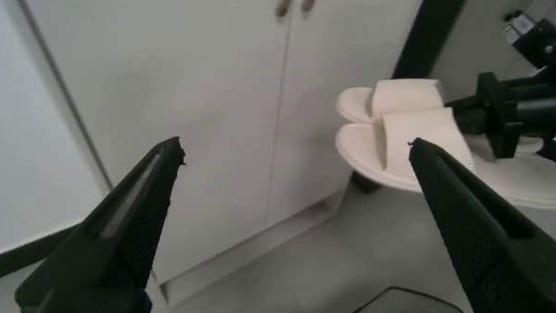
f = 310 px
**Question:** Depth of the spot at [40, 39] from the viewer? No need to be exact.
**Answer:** Close to 20 cm.

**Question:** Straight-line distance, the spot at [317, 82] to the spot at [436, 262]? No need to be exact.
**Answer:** Estimated: 69 cm.

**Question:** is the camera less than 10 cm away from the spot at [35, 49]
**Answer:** No.

